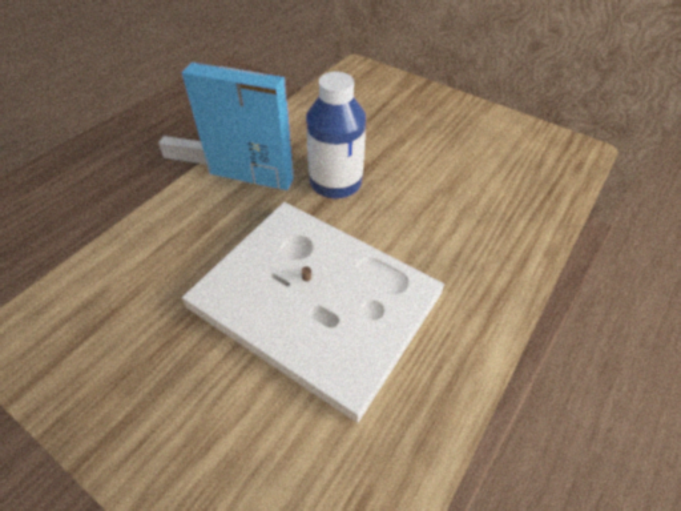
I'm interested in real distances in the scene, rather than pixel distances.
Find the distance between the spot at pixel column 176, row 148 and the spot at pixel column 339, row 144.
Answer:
roughly 0.19 m
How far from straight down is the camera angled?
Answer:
roughly 39°
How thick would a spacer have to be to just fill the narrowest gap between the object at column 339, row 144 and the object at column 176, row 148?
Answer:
roughly 0.11 m
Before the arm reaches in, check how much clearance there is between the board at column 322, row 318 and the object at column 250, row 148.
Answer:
roughly 0.03 m
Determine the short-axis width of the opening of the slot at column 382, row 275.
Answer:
roughly 0.03 m
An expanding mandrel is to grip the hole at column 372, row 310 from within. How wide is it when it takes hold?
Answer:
roughly 0.02 m
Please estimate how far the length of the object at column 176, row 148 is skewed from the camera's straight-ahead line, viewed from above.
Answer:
roughly 79°
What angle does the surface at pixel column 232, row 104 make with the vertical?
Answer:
roughly 0°
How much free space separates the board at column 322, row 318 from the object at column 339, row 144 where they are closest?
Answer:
roughly 0.04 m
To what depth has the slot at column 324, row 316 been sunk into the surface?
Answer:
roughly 0.01 m
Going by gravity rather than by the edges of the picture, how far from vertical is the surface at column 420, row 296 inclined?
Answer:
roughly 90°
